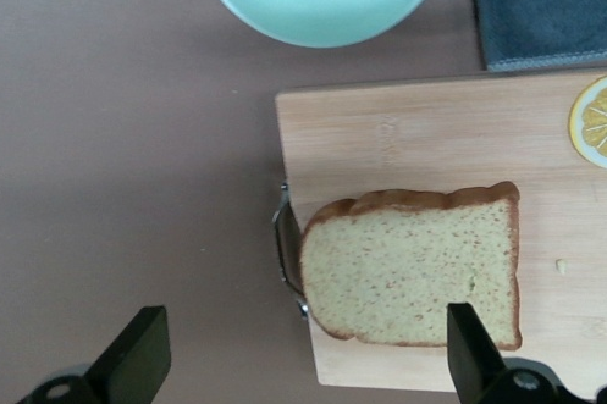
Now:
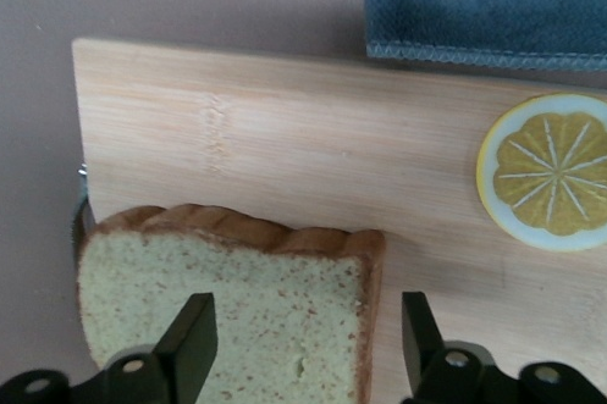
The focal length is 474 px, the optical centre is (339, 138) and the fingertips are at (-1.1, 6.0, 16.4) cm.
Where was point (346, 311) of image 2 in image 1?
[501, 237]
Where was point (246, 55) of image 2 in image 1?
[406, 84]
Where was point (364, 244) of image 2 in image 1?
[508, 190]
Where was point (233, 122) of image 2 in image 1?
[401, 130]
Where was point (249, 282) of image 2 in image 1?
[432, 232]
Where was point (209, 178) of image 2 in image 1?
[385, 171]
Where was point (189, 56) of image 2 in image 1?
[366, 92]
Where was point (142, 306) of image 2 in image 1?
[352, 268]
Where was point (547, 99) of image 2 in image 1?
out of view
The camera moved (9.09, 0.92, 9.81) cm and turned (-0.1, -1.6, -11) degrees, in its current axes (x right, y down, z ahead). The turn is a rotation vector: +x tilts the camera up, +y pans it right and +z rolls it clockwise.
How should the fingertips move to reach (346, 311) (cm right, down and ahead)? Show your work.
In image 1: (501, 237)
Lens distortion: small
With the camera's turn undone = (501, 237) rotated by (0.1, 1.6, 11) degrees = (494, 268)
Shift in x = 494 − 346 = 148 px
Pixels from centre = 494 − 339 = 155 px
Depth = (focal length × move right − pixels from centre × move ahead) ÷ shift = (474 × 9.09 − 155 × 9.81) ÷ 148 = (4308.66 − 1520.55) ÷ 148 = 2788.11 ÷ 148 = 18.8 cm
Right of the camera = (x − centre x) × depth ÷ focal length = (346 − 339) × 18.8 ÷ 474 = 0.3 cm
Down from the camera = (y − centre y) × depth ÷ focal length = (311 − 138) × 18.8 ÷ 474 = 6.9 cm
Offset = (right, down, depth) − fingertips = (0.3, 6.9, 18.8) − (-1.1, 6.0, 16.4) = (1.4, 0.9, 2.4) cm
Between the fingers? no
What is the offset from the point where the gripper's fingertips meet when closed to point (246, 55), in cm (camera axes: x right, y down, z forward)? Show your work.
In image 1: (406, 84)
Lens distortion: small
With the camera's turn undone = (406, 84) rotated by (0.1, 1.6, 11) degrees = (429, 98)
Shift in x = 429 − 246 = 183 px
Pixels from centre = 429 − 339 = 90 px
Depth = (focal length × move right − pixels from centre × move ahead) ÷ shift = (474 × 9.09 − 90 × 9.81) ÷ 183 = (4308.66 − 882.9) ÷ 183 = 3425.76 ÷ 183 = 18.7 cm
Right of the camera = (x − centre x) × depth ÷ focal length = (246 − 339) × 18.7 ÷ 474 = -3.7 cm
Down from the camera = (y − centre y) × depth ÷ focal length = (55 − 138) × 18.7 ÷ 474 = -3.3 cm
Offset = (right, down, depth) − fingertips = (-3.7, -3.3, 18.7) − (-1.1, 6.0, 16.4) = (-2.6, -9.3, 2.3) cm
Between the fingers? no
